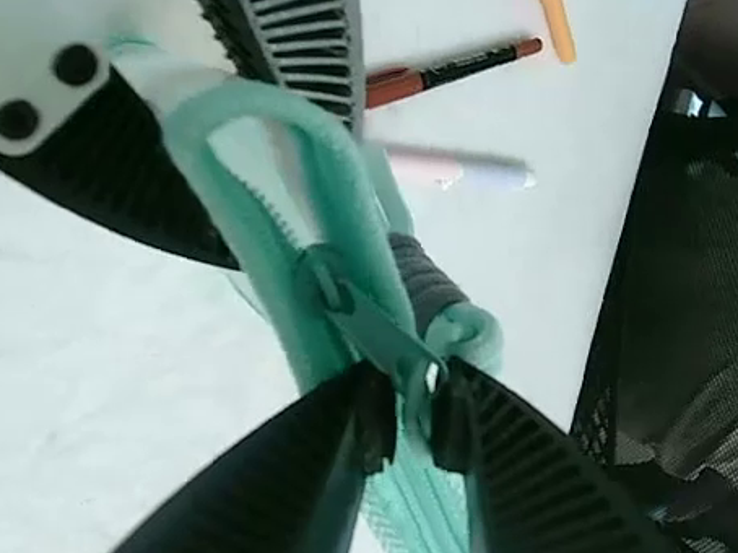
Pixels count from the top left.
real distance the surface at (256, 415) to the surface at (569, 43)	10.3 inches
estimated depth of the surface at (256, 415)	13.5 inches
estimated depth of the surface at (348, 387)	5.2 inches
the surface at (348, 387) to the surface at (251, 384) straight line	8.4 inches
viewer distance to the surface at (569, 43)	15.9 inches
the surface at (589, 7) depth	16.3 inches
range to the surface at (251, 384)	13.3 inches
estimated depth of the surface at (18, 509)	11.6 inches
